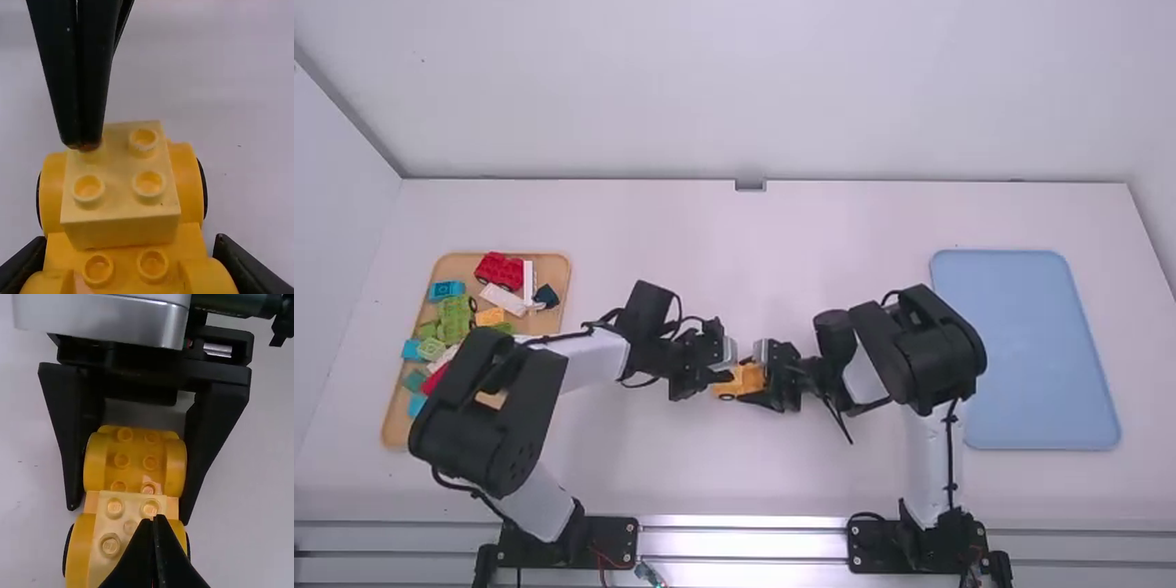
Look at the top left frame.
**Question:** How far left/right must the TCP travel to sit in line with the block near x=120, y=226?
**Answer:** 0.3 cm to the left

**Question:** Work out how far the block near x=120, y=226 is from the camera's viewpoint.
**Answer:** 7.5 cm

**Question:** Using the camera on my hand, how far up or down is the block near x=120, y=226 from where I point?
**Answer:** 2.2 cm up

